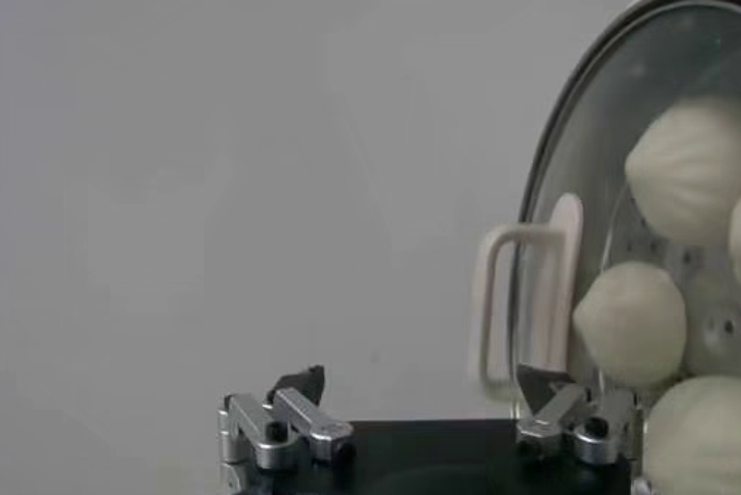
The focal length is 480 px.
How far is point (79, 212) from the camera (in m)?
0.52
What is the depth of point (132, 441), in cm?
51.2
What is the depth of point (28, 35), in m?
0.52
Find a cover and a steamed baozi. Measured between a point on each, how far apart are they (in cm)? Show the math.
Cover: pixel (685, 74), depth ≈ 24.7 cm
Steamed baozi: pixel (700, 163), depth ≈ 22.8 cm
Gap in the image plane ≈ 5.0 cm
Depth gap = 24.7 − 22.8 = 1.9 cm
Straight-line distance = √(gap in the image plane² + depth gap²) = √(5.0² + 1.9²) = 5.3 cm
